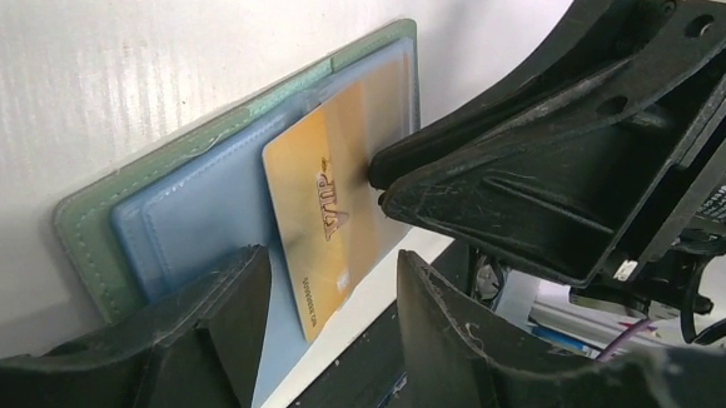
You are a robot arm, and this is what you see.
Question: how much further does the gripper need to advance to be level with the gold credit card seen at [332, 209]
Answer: around 0.031 m

